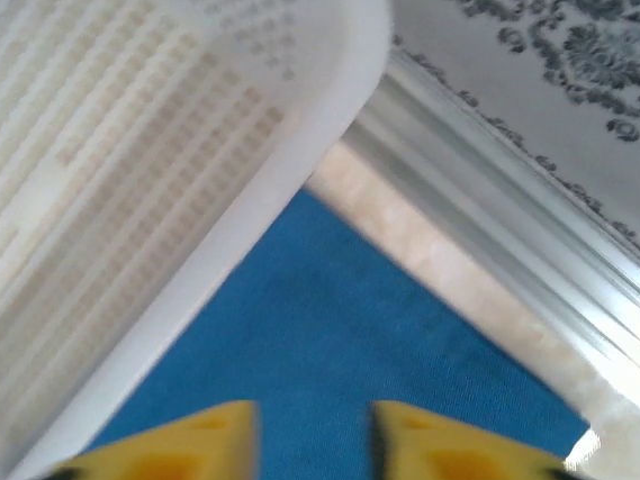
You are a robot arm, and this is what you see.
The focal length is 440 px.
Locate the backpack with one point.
I can't tell, because I don't see any backpack.
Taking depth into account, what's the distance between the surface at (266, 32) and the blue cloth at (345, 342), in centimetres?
Approx. 16.1 centimeters
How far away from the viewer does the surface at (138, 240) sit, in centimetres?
Approx. 25.3 centimeters
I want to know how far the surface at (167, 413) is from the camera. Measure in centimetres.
Approx. 25.3 centimeters
